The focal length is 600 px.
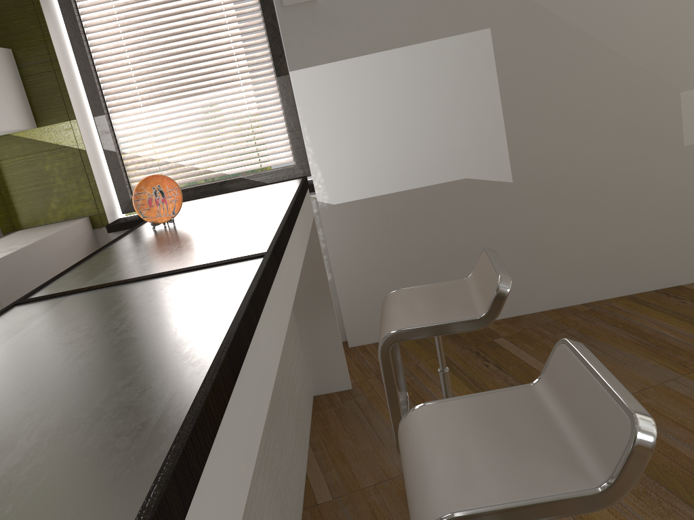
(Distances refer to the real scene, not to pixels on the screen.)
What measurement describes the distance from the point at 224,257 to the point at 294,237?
0.48 meters

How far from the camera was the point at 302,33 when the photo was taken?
319 cm

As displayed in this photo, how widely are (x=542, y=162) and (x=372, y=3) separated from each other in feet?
4.18

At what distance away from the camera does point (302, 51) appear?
322cm

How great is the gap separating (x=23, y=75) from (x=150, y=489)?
135 inches

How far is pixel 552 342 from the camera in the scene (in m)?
3.20

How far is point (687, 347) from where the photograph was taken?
287 centimetres

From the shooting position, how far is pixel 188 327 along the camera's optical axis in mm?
1047

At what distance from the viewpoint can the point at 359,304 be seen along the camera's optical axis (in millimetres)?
3594

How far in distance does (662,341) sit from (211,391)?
281 centimetres

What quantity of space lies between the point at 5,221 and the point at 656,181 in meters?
3.75

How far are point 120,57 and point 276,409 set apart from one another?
2430 millimetres

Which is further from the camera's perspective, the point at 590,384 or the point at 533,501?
the point at 590,384

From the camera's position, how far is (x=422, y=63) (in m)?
3.24

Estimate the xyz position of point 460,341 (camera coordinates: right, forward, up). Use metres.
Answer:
(0.65, 3.44, -0.47)

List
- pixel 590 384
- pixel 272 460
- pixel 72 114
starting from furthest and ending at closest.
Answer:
pixel 72 114 > pixel 272 460 > pixel 590 384

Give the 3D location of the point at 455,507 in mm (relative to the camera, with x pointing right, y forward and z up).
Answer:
(188, 1047, -432)

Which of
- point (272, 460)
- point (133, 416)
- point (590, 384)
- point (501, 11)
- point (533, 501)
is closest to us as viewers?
point (133, 416)

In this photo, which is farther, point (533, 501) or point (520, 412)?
point (520, 412)

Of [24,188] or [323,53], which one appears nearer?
[323,53]

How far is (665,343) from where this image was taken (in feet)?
9.68

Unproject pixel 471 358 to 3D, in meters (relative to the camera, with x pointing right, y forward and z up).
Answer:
(0.66, 3.21, -0.53)

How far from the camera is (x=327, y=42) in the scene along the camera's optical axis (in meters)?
3.21
